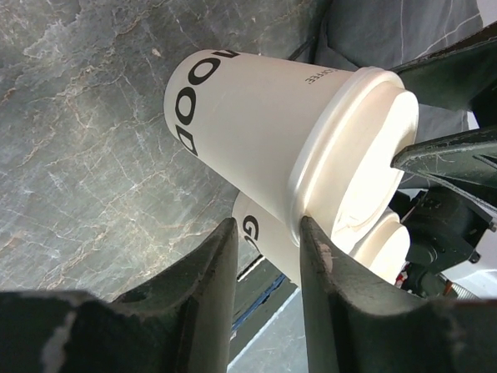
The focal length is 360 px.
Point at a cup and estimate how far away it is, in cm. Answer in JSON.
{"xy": [298, 128], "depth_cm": 14.0}
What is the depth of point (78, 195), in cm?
18.8
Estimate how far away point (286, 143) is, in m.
0.142
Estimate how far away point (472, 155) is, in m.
0.167
